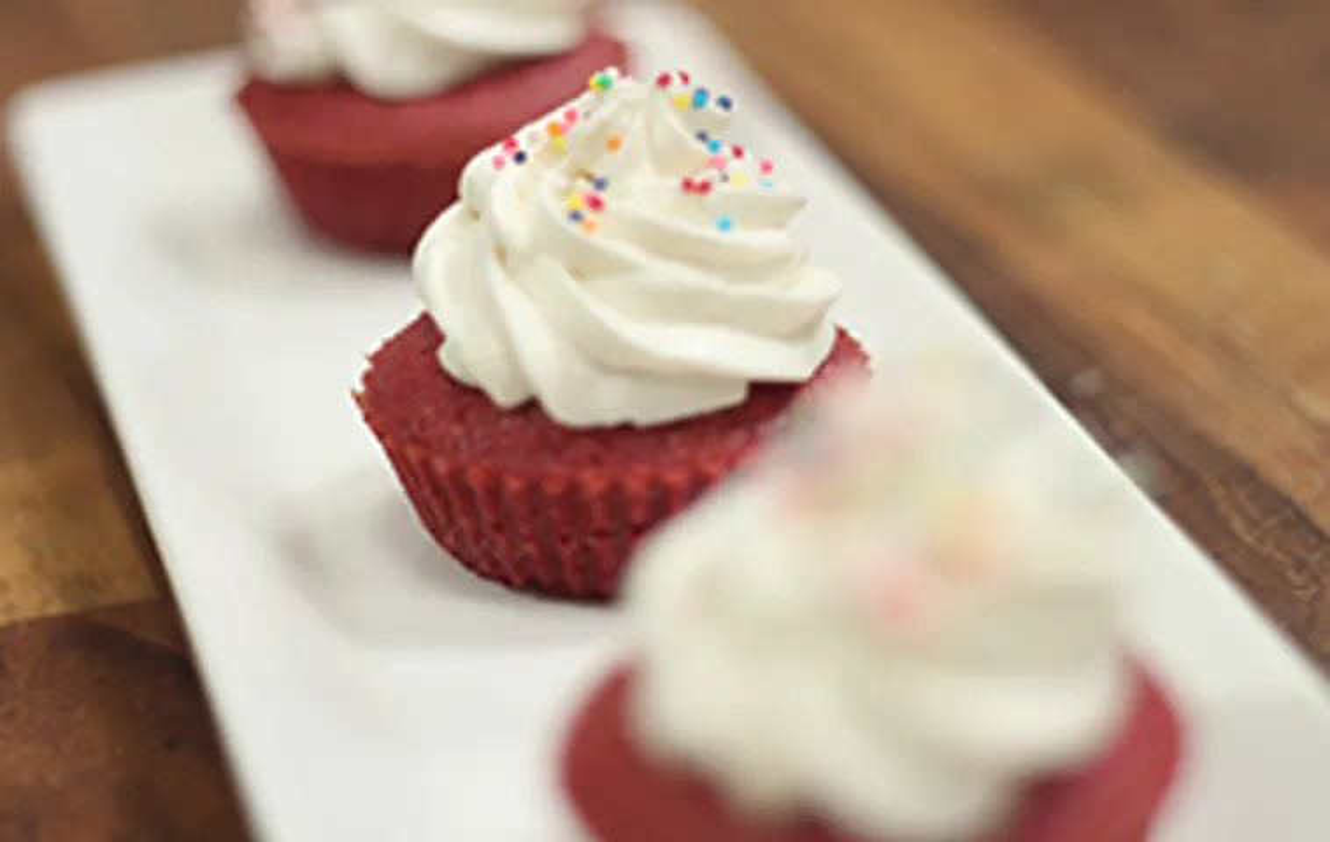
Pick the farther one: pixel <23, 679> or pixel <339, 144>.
That would be pixel <339, 144>.
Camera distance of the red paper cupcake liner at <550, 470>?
Depth: 35.1 cm.
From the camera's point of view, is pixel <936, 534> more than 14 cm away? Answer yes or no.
Yes.
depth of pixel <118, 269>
I'd say 43.5 cm.
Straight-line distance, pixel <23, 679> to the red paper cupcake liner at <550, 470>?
Somewhere around 7.6 cm.
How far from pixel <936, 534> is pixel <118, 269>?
That's roughly 19.2 cm.
